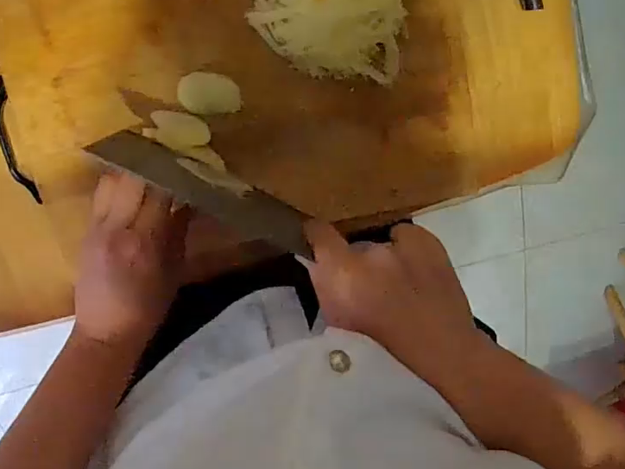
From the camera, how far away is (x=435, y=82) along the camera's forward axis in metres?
0.432

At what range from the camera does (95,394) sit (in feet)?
1.042

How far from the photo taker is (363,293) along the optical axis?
0.278 meters

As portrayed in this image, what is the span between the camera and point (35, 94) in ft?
1.241

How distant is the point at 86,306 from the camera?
13.02 inches

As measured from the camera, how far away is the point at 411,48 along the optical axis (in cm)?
42.0

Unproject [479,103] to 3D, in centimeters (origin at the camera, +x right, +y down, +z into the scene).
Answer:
(15.0, -12.1, 45.1)

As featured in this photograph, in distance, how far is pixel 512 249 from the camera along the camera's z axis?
1395 millimetres

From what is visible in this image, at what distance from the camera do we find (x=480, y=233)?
54.90 inches

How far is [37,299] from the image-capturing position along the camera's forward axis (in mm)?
452
